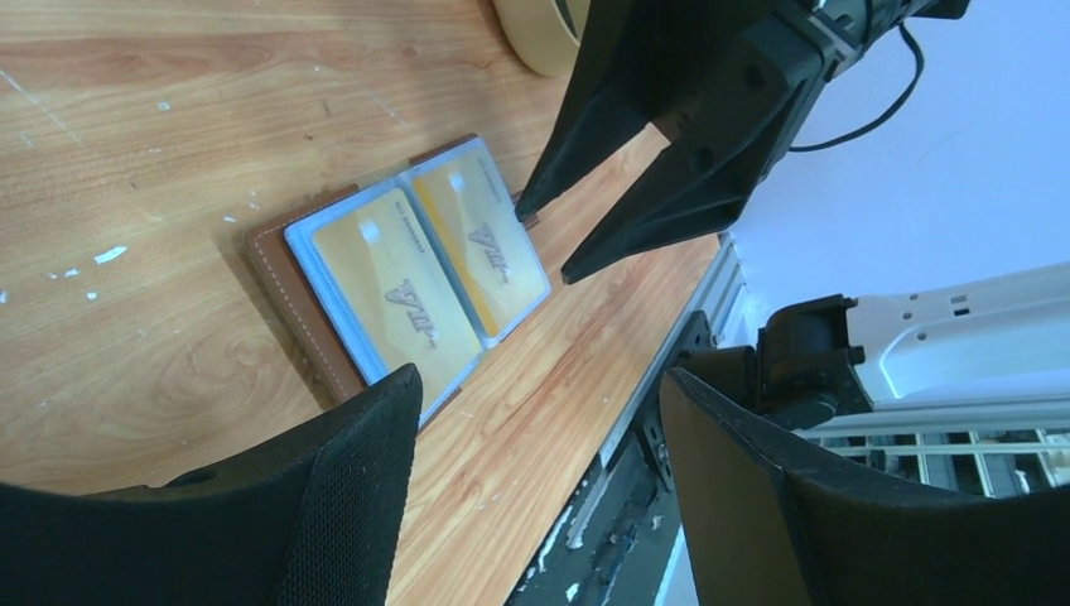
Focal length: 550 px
Estimate the actual length of the yellow-gold card @ (458, 186). Give it in cm. -> approx. 9.2 cm
Compute the depth of the yellow-gold card @ (458, 186) in camera coordinates. Give it in cm. -> approx. 26.4 cm
